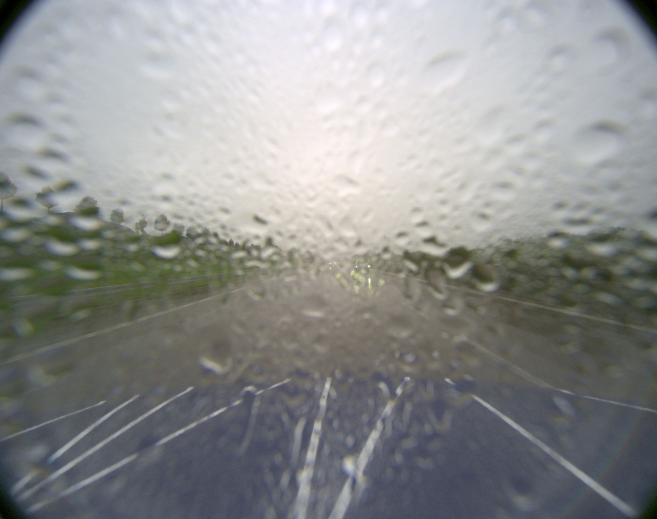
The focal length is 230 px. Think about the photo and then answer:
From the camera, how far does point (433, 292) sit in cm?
1087

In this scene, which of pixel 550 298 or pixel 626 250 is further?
pixel 550 298

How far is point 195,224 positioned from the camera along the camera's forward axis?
63.6m

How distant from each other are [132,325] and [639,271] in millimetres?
14061

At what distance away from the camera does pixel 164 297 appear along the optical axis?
11196mm

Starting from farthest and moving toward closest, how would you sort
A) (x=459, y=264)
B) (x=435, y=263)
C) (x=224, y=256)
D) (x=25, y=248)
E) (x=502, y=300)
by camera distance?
(x=224, y=256), (x=25, y=248), (x=435, y=263), (x=459, y=264), (x=502, y=300)

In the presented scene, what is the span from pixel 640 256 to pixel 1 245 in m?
40.6

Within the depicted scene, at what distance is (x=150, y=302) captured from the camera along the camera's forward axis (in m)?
10.3

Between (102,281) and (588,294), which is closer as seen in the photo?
(588,294)

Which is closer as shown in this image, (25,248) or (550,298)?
(550,298)

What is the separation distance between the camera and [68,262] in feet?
77.1

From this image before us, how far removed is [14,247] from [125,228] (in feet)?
117

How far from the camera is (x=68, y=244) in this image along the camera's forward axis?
26.7 metres

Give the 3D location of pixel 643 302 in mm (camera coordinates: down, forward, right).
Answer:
(983, 5554, 7549)

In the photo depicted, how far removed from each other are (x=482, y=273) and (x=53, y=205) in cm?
5406

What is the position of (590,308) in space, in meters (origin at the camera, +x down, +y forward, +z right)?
(1.33, 6.60, 7.46)

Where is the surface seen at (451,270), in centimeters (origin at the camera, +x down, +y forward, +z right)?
(52, 1494, 787)

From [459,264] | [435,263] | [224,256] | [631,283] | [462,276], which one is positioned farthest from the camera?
[224,256]

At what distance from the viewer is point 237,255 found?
77.6m

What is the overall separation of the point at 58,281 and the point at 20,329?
8059 millimetres

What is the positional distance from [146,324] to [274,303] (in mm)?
3944

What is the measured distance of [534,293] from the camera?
8406 millimetres

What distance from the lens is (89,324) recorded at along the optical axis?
6618mm
